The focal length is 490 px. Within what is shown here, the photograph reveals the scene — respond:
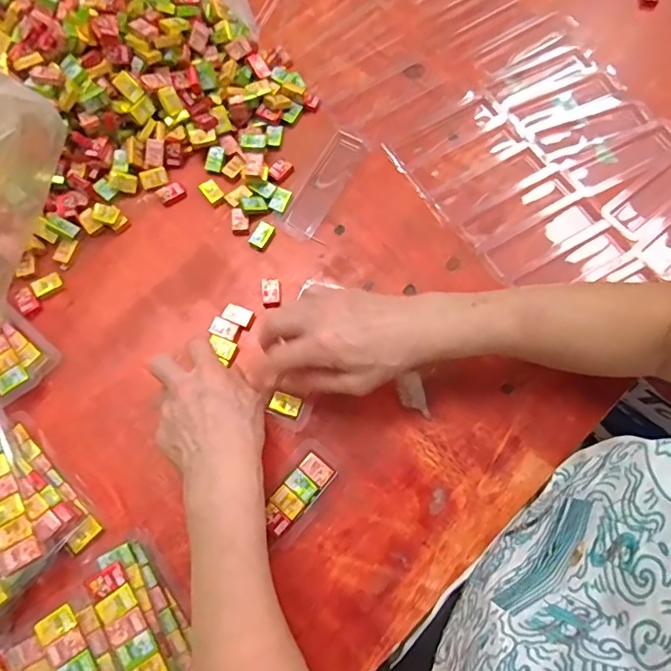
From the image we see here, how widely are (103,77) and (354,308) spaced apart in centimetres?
35.2

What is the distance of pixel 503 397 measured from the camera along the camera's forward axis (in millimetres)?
436

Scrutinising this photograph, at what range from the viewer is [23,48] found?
18.13 inches

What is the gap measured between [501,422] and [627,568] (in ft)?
0.635

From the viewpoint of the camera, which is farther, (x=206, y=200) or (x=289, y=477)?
(x=206, y=200)

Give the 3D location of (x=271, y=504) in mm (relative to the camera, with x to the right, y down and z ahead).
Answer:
(-52, 138, 401)

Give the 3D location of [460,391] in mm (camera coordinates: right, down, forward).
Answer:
(112, 50, 438)

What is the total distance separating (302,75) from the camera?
547 millimetres

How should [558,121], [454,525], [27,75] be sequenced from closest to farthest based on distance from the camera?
[454,525]
[27,75]
[558,121]

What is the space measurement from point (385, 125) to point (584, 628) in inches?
18.54

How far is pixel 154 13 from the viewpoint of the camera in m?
0.486

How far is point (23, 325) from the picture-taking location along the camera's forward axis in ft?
1.465

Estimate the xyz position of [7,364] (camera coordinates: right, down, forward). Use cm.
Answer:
(-28.2, 2.5, 42.1)

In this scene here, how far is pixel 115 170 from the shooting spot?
49.3cm

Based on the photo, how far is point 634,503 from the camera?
257 millimetres

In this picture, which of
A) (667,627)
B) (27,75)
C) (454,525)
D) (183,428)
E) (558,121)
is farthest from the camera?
(558,121)

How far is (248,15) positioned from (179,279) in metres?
0.308

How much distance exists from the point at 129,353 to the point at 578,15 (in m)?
0.624

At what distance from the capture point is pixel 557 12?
570 millimetres

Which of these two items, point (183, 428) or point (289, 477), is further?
point (289, 477)

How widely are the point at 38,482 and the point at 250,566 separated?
0.199 metres

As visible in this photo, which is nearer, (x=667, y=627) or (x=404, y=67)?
(x=667, y=627)

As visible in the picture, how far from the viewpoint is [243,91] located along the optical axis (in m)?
0.506
